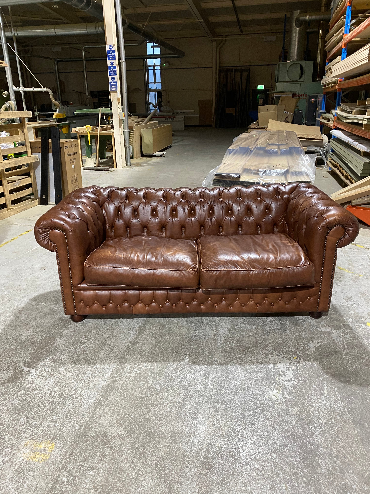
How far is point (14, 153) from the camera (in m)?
4.441
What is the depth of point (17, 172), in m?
4.812
